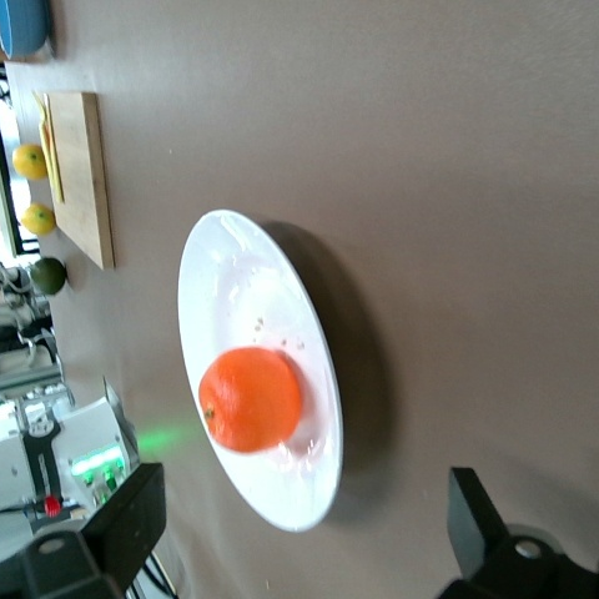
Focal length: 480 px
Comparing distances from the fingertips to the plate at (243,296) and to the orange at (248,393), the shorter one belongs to the orange.
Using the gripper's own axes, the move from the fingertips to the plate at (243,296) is 2.5 inches to the left, 1.5 inches up and 8.4 inches forward.
